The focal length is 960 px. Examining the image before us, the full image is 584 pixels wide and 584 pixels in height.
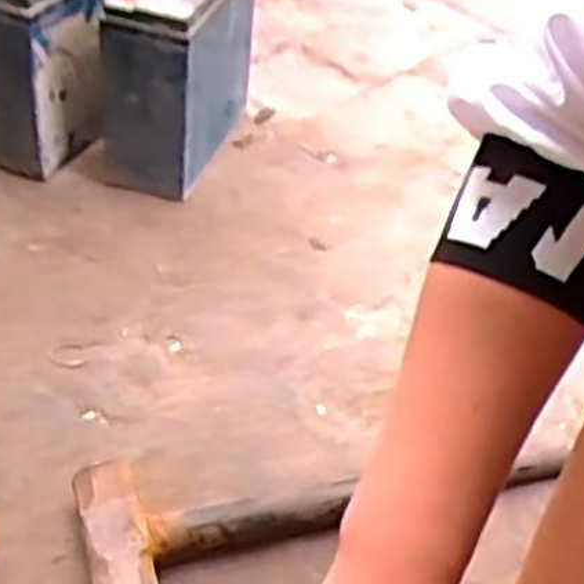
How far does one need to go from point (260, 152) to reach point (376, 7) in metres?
0.377

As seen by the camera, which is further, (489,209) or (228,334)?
(228,334)

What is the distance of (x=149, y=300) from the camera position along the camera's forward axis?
0.741 meters

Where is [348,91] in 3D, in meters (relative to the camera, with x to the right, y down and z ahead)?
(0.060, -0.210, 1.015)

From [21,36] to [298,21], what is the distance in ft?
1.383

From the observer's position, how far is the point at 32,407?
0.647m

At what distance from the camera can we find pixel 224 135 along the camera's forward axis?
37.93 inches

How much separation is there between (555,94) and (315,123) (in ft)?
2.055

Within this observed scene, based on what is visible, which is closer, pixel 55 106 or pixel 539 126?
pixel 539 126

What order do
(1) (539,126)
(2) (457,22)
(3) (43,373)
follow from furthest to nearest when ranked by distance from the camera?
(2) (457,22) → (3) (43,373) → (1) (539,126)

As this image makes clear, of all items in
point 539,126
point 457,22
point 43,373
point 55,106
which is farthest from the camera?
point 457,22

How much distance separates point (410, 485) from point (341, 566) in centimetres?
4.6

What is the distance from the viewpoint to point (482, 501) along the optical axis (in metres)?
0.354

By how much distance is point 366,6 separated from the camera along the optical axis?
1180mm

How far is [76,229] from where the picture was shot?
2.617ft

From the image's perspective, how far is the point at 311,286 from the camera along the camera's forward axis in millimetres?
759

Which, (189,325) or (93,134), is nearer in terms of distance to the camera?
(189,325)

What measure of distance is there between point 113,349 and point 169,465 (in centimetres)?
11.7

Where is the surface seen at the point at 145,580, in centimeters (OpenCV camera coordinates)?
(-8.0, 15.7, 52.0)

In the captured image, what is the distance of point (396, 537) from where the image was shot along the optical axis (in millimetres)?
352

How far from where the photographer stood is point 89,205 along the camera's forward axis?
0.824 meters

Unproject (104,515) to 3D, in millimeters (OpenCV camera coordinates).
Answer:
(-107, 127, 545)

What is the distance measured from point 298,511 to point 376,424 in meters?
0.108
